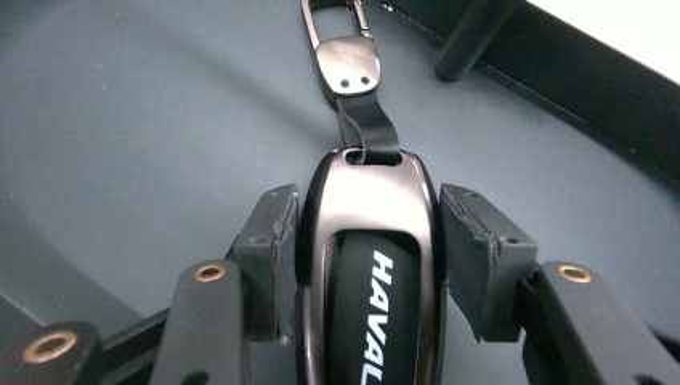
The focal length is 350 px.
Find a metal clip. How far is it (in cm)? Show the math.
Position in the image: (348, 61)
Edge pixels: (314, 52), (370, 37)
Apparent span = √((370 − 314)² + (52 − 37)²) = 58 px
True span ≈ 2.0 cm
Distance = focal length × true span ÷ apparent span = 350 × 2.0 ÷ 58 = 12.1 cm
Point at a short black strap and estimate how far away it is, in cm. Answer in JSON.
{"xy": [366, 129], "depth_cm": 9.2}
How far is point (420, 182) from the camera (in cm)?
8.9
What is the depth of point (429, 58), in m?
0.13
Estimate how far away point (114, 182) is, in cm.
11.3
